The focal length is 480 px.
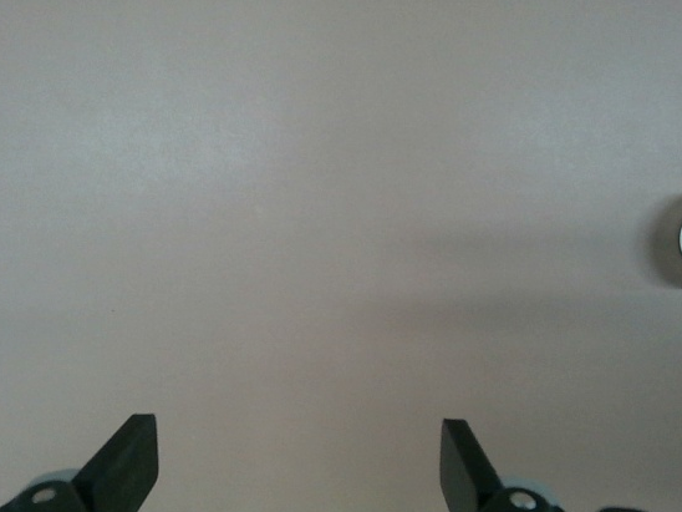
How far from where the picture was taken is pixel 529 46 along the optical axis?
565mm

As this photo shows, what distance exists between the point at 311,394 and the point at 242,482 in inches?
6.15

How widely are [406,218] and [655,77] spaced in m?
0.33

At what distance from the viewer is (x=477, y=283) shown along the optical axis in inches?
23.72

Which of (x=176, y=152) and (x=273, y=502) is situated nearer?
(x=176, y=152)

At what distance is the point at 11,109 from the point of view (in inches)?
21.88

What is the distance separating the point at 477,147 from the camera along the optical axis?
579mm

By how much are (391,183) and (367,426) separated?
31.2cm

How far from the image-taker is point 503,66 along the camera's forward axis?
0.57 meters

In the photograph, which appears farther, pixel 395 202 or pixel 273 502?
pixel 273 502

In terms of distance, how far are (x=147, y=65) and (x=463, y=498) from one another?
0.57 metres

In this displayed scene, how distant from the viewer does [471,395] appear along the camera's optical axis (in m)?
0.62

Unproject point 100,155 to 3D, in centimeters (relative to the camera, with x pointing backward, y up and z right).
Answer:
(-56.7, 12.0, -28.7)

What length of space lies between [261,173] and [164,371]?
28.0cm

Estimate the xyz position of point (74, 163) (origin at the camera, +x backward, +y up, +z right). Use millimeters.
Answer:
(-567, 110, -319)

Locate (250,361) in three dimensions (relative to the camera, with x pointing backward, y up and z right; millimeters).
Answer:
(-608, -134, -115)

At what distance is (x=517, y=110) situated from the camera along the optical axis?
57.5 cm

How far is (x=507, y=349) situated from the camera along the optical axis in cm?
61.5

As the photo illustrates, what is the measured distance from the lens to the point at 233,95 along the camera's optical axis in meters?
0.56

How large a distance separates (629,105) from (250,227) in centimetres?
47.3

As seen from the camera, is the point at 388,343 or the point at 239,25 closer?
the point at 239,25
